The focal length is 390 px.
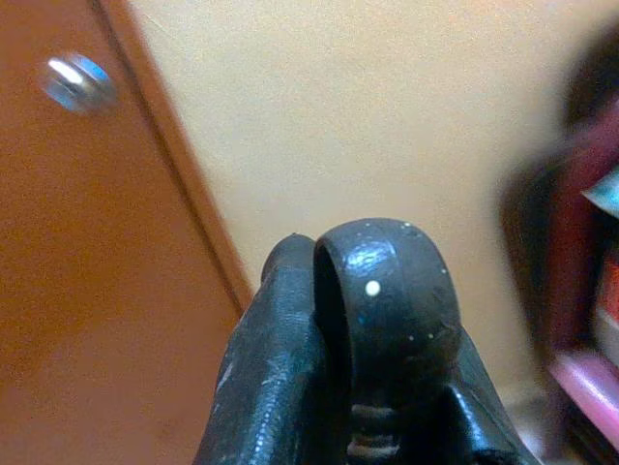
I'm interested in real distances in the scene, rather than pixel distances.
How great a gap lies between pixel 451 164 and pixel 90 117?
479mm

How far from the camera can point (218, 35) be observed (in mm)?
457

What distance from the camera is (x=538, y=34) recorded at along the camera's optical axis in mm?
492

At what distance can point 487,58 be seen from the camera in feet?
1.64

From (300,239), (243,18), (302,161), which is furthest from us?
(302,161)

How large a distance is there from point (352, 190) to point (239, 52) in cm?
23.4

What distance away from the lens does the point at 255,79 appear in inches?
19.04

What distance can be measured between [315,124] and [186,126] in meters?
0.17

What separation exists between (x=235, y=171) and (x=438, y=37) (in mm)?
313

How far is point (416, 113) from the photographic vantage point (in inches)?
20.51

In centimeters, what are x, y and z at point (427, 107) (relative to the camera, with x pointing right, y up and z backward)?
(15.7, 16.0, -51.9)

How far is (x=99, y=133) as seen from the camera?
1.583 ft

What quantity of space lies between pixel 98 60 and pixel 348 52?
0.29m

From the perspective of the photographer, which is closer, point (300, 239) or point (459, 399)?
point (459, 399)

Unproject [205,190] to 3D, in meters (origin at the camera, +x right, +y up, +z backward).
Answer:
(-0.145, 0.051, -0.539)

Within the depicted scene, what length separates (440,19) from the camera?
0.47 meters

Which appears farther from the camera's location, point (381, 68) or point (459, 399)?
point (381, 68)

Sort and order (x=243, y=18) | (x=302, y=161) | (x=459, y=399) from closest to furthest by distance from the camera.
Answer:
(x=459, y=399), (x=243, y=18), (x=302, y=161)

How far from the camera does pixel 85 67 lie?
44.2cm

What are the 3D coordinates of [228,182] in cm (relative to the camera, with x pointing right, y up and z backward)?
(-11.4, 6.2, -54.7)

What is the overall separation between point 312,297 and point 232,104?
472 millimetres

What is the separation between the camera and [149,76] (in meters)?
0.46

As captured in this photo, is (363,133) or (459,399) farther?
(363,133)
